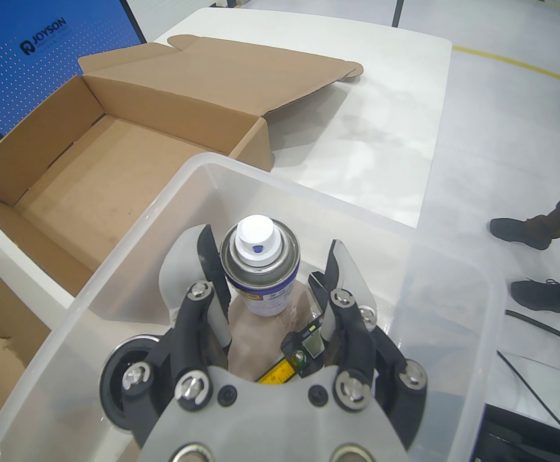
The distance between the lens and the yellow digital caliper at (303, 347) is 16.3 cm.
From the viewpoint, the spot at (125, 115) is farther than the upright silver spray can at (263, 289) by approximately 21.4 cm.
The distance from the camera to the spot at (448, 207) is 103.8 cm.
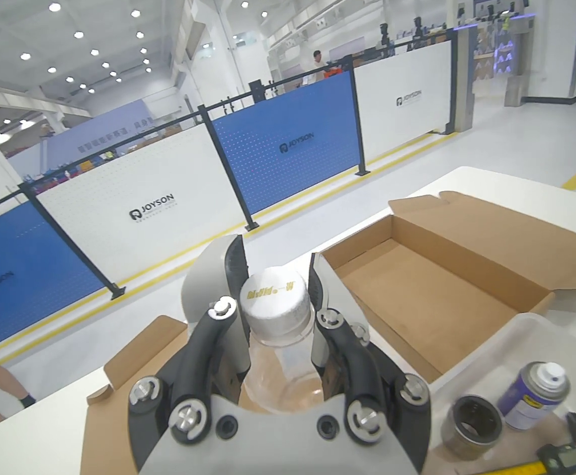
The distance between the lens and the spot at (104, 317) is 199.2 cm.
From the viewpoint, the spot at (99, 96) is farther than the spot at (36, 473) by approximately 298.2 cm.
The distance from the camera to the spot at (120, 5) is 302.4 cm.
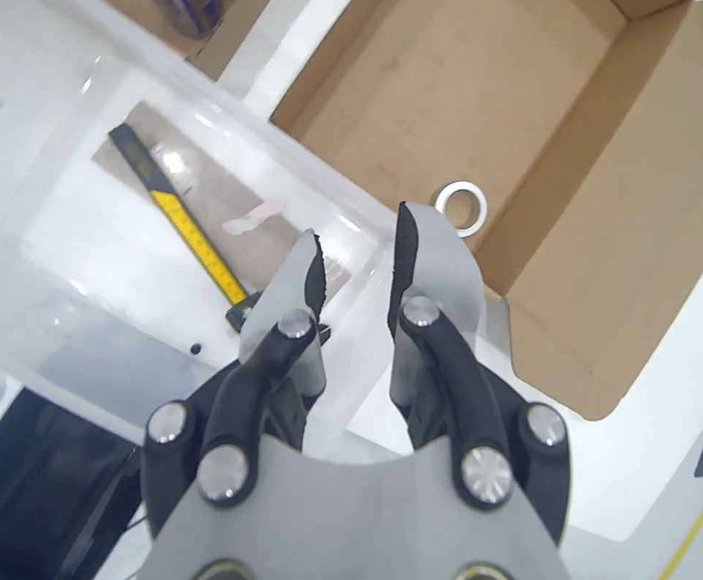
The distance between the lens and the spot at (665, 286) is 37.1 cm.
The distance from the camera to the spot at (665, 390) is 41.8 cm.
